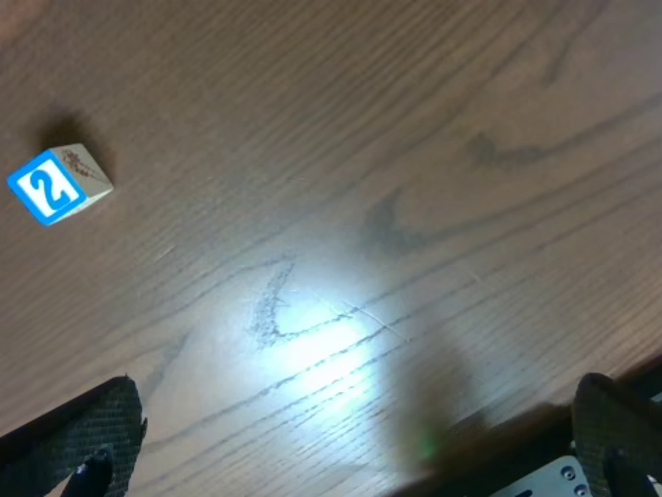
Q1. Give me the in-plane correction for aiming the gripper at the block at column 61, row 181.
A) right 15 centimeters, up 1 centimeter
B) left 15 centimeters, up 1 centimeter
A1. B

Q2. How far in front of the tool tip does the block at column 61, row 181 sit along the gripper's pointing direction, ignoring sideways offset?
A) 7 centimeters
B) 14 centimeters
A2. B

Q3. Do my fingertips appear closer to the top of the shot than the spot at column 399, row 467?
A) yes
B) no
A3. A

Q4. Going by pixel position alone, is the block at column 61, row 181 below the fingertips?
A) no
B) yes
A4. A

